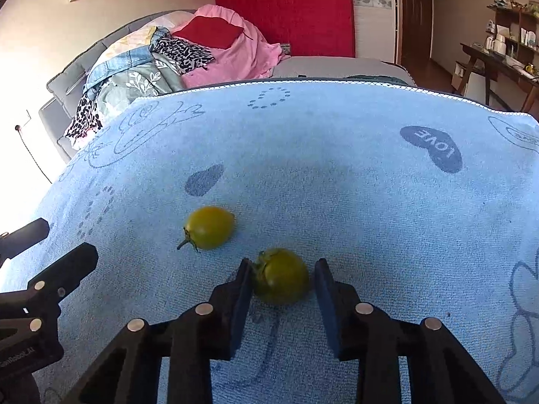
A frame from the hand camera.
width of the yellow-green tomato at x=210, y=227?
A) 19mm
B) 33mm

B

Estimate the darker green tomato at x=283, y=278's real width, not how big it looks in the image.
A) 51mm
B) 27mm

B

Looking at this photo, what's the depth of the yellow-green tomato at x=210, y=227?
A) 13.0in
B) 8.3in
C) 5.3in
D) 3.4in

C

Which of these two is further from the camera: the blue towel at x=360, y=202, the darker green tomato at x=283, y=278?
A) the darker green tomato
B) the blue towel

B

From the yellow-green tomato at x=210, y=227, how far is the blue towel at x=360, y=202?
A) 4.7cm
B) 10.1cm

B

